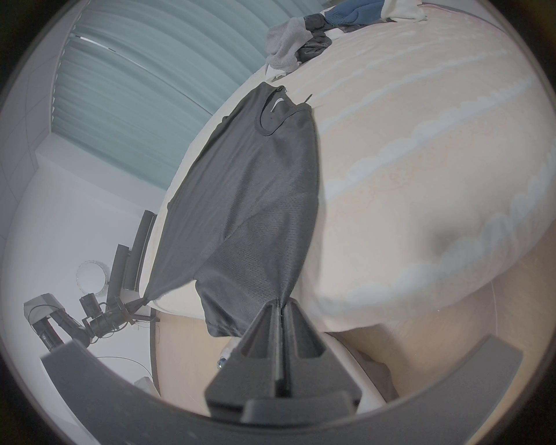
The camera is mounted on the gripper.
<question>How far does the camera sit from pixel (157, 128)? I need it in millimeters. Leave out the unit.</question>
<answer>1286</answer>
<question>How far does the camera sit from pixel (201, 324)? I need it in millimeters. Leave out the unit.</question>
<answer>851</answer>
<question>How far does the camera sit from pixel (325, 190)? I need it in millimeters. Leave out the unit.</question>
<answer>108</answer>
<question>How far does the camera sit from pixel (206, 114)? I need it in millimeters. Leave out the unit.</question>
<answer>1297</answer>
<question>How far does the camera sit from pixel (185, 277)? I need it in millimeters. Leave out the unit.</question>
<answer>217</answer>
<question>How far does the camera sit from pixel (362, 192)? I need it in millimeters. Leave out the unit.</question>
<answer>88</answer>
